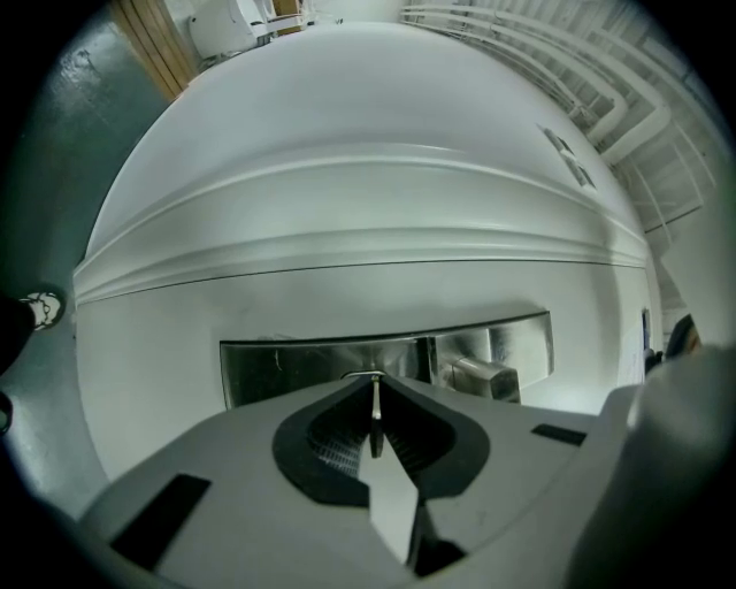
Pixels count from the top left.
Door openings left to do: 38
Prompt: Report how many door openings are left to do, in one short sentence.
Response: There are 38 door openings left to do.

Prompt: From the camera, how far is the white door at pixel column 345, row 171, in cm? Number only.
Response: 13.2

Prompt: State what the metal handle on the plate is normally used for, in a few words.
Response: Opening and closing a door

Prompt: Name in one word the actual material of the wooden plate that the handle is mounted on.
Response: Metal

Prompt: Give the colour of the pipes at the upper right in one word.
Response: White

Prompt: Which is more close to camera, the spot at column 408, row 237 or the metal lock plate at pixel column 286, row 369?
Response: metal lock plate at pixel column 286, row 369

